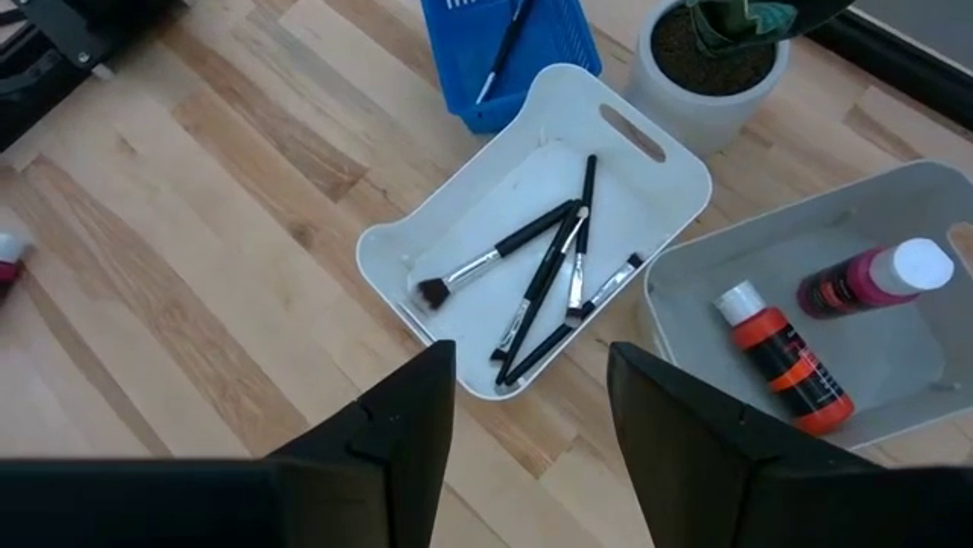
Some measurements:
Move the end effector until it points at the grey tray @ x=928, y=404 — how far in each direction, sideways and vertical? Reply in plain English. The lateral and vertical move bringing the gripper in line with the grey tray @ x=928, y=404 is 25.7 centimetres to the right and 12.1 centimetres down.
Would moving the gripper 16 centimetres in its pointing direction leave it still before the white tray @ x=399, y=250? Answer yes or no. yes
Tell me the sideways offset of the white tray @ x=399, y=250 relative to the end effector. Reply in plain English. The left/right displacement of the white tray @ x=399, y=250 relative to the tool tip is 7.3 centimetres to the left.
Would the grey tray @ x=928, y=404 remain out ahead of the end effector after it moves 6.9 centimetres forward? Answer yes or no. yes
